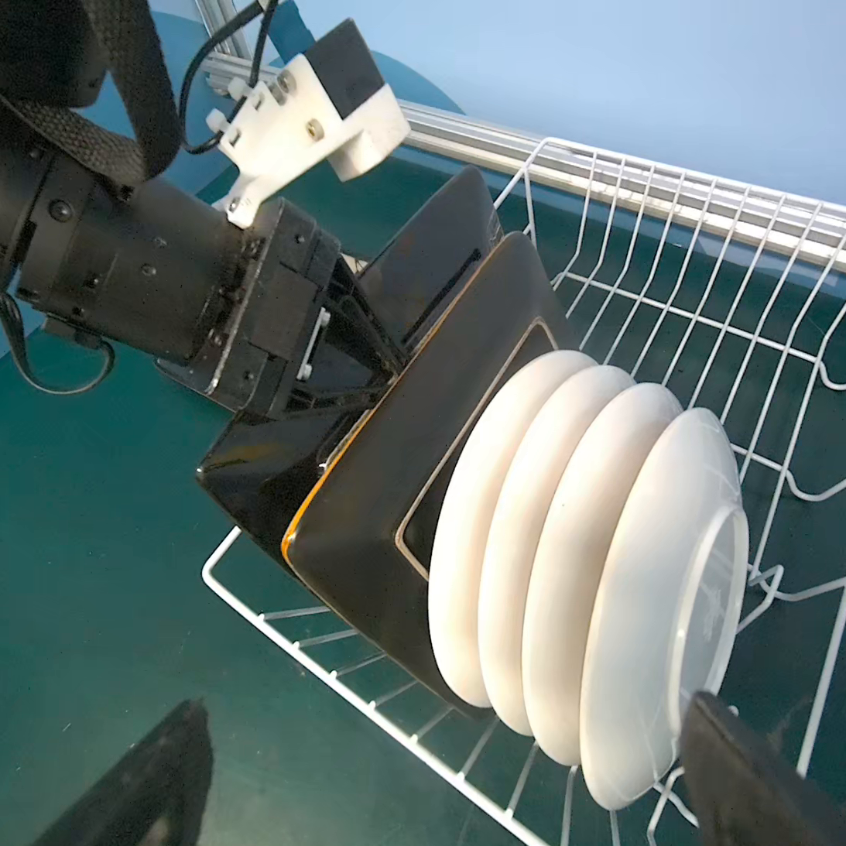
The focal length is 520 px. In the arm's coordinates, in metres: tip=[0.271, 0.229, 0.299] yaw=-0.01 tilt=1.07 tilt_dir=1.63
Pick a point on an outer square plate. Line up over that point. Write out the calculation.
Outer square plate: pixel (251, 474)
Spot straight below the gripper: (484, 778)
Offset right in the picture ≈ -0.087 m
Offset up in the picture ≈ 0.100 m
Picture right, in the arm's axes = (cos(yaw), sin(yaw)) = (cos(-0.01), sin(-0.01)) = (1.000, -0.010)
Picture up, in the arm's axes = (-sin(yaw), cos(yaw)) = (0.010, 1.000)
Move = offset right × picture right + offset up × picture up = -0.087 × (1.000, -0.010) + 0.100 × (0.010, 1.000) = (-0.086, 0.101) m
New position = tip + move = (0.271, 0.229) + (-0.086, 0.101) = (0.185, 0.330) m
Distance to move = √((-0.086)² + 0.101²) = 0.133 m
Already lined up (within 0.02 m)? 0.133 ≥ 0.02, so no
